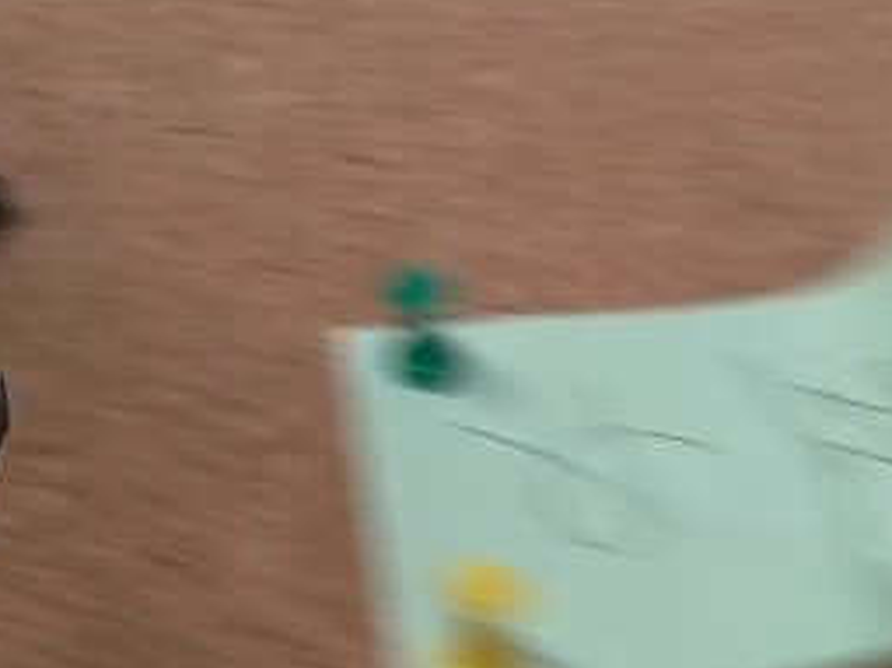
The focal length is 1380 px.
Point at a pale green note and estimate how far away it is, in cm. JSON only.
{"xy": [708, 480], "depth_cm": 14.4}
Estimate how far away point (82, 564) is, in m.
0.138
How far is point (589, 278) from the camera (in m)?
0.167
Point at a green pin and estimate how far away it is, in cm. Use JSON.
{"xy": [428, 358], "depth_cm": 15.6}
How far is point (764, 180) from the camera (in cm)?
18.0
